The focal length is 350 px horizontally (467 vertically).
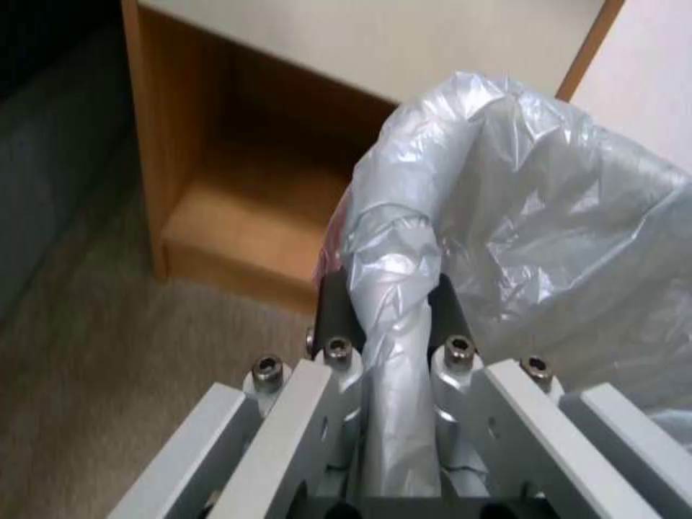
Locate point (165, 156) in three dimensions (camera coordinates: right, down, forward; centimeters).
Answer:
(-20.7, -9.0, 40.5)

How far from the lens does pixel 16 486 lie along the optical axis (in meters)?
0.33

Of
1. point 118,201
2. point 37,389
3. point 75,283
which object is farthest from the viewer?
point 118,201

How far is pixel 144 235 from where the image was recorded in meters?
0.50

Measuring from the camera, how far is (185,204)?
1.535 ft

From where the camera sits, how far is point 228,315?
0.47 m

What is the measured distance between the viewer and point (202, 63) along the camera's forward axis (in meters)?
0.45

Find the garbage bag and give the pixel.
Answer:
(518, 210)

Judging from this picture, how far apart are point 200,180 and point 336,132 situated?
253mm

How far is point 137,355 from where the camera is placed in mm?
416

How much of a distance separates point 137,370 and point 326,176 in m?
0.34

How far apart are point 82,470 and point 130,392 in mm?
68

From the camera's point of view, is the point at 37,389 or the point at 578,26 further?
the point at 37,389

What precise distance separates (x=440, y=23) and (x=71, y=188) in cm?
48.5

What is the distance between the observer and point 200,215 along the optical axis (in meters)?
0.47

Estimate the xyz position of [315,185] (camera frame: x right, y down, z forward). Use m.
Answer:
(-0.048, -0.089, 0.559)

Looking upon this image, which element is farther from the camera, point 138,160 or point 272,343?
point 138,160

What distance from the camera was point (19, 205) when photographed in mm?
390
